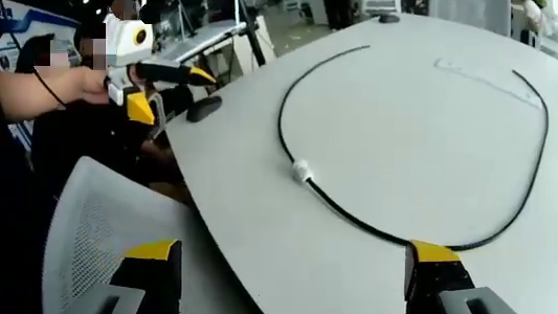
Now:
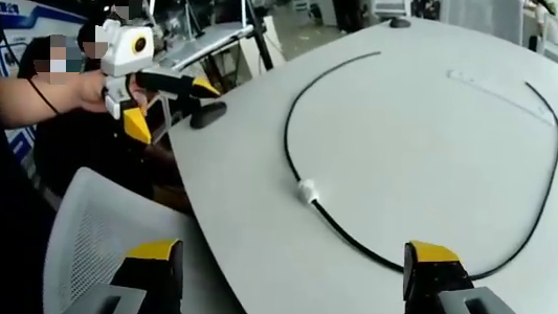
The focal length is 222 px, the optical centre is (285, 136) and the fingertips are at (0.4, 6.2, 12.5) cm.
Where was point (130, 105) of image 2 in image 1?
[133, 90]
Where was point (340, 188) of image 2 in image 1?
[333, 173]
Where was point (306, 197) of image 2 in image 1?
[300, 176]
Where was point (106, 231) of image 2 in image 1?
[106, 225]
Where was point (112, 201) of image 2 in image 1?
[113, 191]
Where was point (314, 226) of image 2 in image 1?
[310, 204]
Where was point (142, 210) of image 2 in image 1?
[143, 200]
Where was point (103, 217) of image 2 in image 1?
[103, 208]
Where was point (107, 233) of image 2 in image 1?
[107, 227]
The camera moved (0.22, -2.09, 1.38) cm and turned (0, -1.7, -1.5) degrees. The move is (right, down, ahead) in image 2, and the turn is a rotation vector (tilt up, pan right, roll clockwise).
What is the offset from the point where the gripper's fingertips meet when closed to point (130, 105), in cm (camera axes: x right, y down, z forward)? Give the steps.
In image 1: (133, 90)
Lens distortion: too large to triangulate
Depth by eye ≈ 21.1 cm
Right of the camera ≈ -18.1 cm
Down from the camera ≈ -3.7 cm
From the fingertips = (right, down, depth) − fingertips = (-18.1, -3.7, 21.1) − (0.4, 6.2, 12.5) = (-18.5, -9.9, 8.6) cm
Would the fingertips close on that exact spot? no
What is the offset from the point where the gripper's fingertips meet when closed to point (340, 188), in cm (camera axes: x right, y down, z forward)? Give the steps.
In image 1: (333, 173)
Lens distortion: too large to triangulate
Depth by eye ≈ 27.2 cm
Right of the camera ≈ 7.1 cm
Down from the camera ≈ 6.6 cm
From the fingertips = (right, down, depth) − fingertips = (7.1, 6.6, 27.2) − (0.4, 6.2, 12.5) = (6.7, 0.4, 14.7) cm
Would the fingertips close on that exact spot? no
